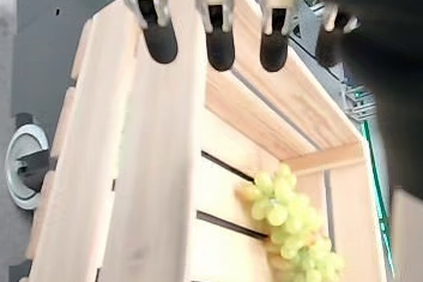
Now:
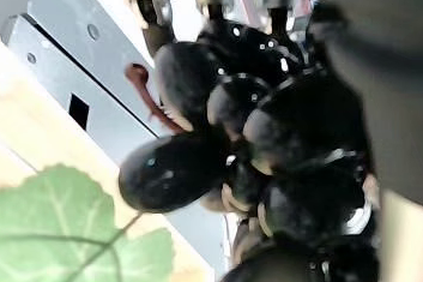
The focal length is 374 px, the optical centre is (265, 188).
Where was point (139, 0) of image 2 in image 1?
on the gripper
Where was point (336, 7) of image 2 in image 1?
on the gripper
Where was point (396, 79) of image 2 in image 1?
on the gripper
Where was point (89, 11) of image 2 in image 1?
out of view
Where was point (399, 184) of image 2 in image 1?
on the gripper
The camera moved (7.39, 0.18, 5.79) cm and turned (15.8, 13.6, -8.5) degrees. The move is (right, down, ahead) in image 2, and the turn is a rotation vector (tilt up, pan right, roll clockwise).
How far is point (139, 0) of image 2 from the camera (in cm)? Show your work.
In image 1: it moves with the camera, so can't triangulate
Estimated depth ≈ 12.0 cm
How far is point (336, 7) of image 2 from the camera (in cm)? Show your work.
In image 1: it moves with the camera, so can't triangulate
Estimated depth ≈ 5.5 cm
